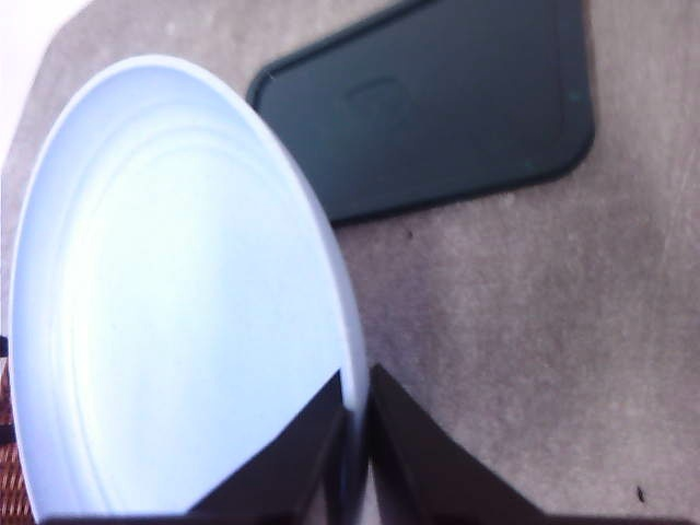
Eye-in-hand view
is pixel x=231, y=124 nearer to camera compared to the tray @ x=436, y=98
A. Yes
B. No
A. Yes
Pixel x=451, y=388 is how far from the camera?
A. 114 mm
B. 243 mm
B. 243 mm
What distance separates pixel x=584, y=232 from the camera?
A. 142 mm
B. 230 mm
B. 230 mm
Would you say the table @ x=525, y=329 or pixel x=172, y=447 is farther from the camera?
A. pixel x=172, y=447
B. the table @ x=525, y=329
B. the table @ x=525, y=329
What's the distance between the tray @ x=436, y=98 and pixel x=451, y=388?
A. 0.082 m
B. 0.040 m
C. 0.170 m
C. 0.170 m
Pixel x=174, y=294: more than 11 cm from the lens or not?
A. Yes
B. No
A. Yes
